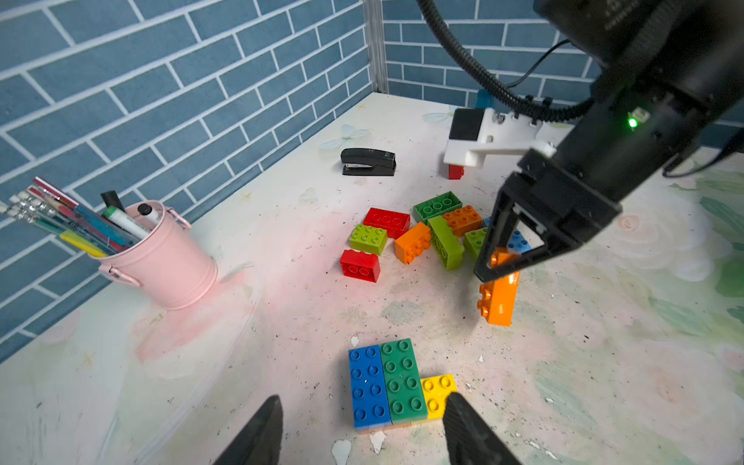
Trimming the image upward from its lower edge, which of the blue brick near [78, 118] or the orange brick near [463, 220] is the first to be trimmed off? the orange brick
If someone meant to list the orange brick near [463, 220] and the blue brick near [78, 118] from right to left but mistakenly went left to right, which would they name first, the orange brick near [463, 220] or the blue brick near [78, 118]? the blue brick
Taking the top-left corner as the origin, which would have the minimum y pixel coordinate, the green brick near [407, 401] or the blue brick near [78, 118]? the blue brick
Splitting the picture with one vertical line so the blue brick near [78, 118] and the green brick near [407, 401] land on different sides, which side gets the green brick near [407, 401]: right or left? right
